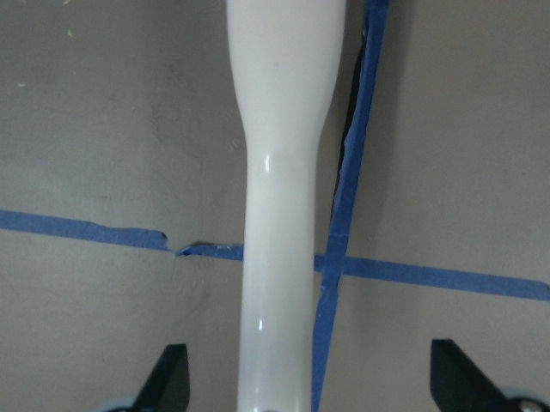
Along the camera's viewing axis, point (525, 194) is 18 cm out.
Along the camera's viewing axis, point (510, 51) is 17 cm out.
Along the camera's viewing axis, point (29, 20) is 18 cm out.
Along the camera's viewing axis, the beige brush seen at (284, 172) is 12 cm out.
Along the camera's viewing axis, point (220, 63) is 18 cm out.
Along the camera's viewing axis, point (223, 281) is 20 cm out.
